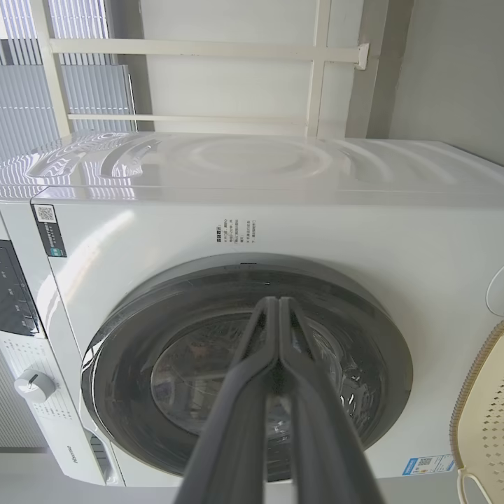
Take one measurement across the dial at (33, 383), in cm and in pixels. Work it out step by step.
True size ≈ 5.2 cm
Edge pixels: (22, 373), (48, 398)
Size in pixels = √((48 − 22)² + (398 − 373)²) = 36 px
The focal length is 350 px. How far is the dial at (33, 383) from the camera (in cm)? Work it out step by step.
Distance from the camera = focal length × true size / size in pixels = 350 × 5.2 / 36 = 50.6 cm
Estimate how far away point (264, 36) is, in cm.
97.0
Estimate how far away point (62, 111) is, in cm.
95.7
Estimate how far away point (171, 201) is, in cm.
36.9
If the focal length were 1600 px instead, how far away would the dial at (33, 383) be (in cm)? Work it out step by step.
Distance from the camera = focal length × true size / size in pixels = 1600 × 5.2 / 36 = 231.1 cm
